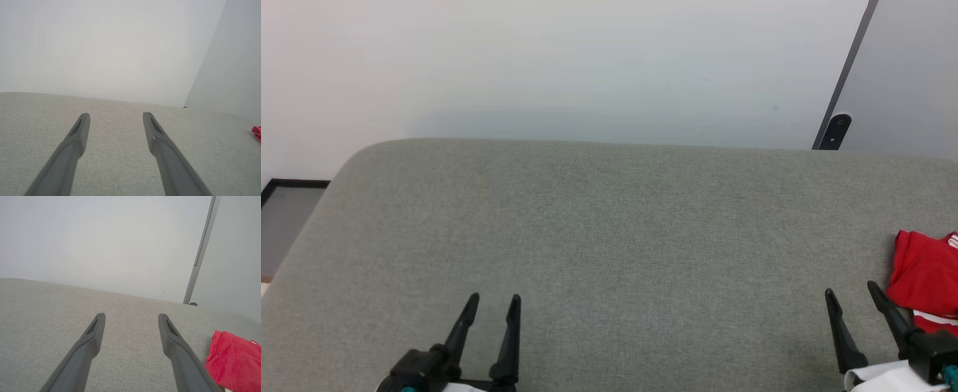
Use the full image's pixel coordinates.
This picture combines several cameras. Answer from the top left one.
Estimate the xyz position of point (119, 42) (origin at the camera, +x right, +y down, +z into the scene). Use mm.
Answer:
(-51, -259, 601)

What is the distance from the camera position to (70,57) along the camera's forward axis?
1.908 feet

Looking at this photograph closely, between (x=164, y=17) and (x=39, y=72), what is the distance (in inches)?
24.89

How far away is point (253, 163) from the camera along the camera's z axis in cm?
31.8

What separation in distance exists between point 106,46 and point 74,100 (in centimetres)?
30.2

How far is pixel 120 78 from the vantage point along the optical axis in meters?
0.677

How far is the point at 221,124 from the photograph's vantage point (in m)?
0.458

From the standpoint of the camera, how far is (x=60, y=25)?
1.683 feet

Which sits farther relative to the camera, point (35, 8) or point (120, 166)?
point (35, 8)

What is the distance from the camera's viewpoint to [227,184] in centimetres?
26.0

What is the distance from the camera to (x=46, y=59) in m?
0.561

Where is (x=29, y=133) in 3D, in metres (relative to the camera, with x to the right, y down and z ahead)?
(-0.216, 0.077, 0.263)

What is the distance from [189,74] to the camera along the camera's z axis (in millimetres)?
759

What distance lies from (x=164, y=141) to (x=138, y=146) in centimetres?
23.6

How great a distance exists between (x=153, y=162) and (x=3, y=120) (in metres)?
0.357

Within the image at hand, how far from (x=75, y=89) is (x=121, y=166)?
0.510 meters

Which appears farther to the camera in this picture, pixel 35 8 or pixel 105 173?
pixel 35 8

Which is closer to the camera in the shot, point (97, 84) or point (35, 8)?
point (35, 8)

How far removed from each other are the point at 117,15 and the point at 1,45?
0.515 meters

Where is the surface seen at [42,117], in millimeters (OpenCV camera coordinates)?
(-225, 51, 318)

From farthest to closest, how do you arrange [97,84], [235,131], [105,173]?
[97,84] → [235,131] → [105,173]

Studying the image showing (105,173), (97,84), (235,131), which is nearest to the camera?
(105,173)

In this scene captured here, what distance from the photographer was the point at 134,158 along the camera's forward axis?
267mm
